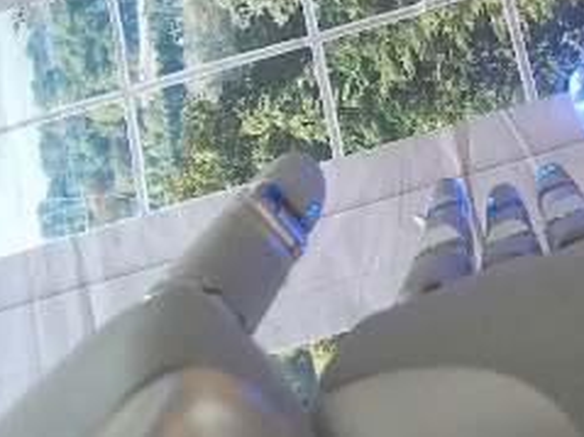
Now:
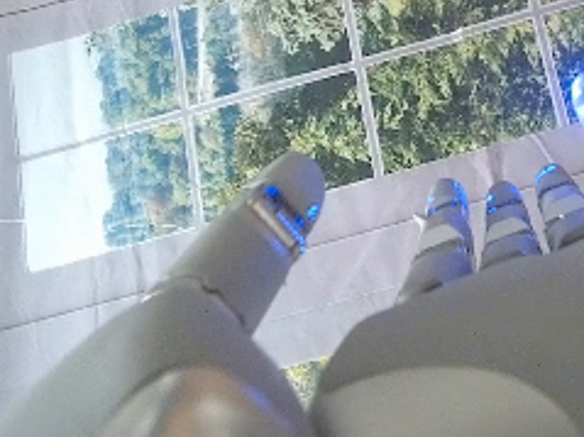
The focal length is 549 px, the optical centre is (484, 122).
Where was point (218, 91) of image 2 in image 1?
[162, 69]
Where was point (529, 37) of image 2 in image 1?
[495, 9]
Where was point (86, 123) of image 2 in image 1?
[16, 105]
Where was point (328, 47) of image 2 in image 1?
[282, 21]
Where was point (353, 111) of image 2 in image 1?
[309, 89]
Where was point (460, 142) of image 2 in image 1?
[424, 120]
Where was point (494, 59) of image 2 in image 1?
[459, 32]
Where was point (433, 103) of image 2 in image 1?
[395, 80]
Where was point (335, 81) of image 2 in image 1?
[290, 57]
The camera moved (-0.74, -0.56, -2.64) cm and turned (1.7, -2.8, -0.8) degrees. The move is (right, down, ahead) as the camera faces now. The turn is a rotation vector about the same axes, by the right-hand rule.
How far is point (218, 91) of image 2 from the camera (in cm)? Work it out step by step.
Match in image 1: (162, 69)
Lens distortion: small
With the camera's turn undone = (162, 69) rotated by (-1.7, 2.8, 0.8) degrees = (198, 82)
Parallax in x = 198 - 218 = -20 px
Pixels from centre = 198 - 484 = -286 px
Depth = (focal length × move right - pixels from centre × move ahead) / parallax = (549 × (-0.74) - (-286) × (-2.64)) / (-20) = (-406.26 - 755.04) / (-20) = -1161.3 / (-20) = 58.1 cm
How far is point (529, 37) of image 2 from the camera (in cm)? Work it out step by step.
Match in image 1: (495, 9)
Lens distortion: small, but non-square pixels can throw off triangulation
Depth by eye ≈ 56.7 cm
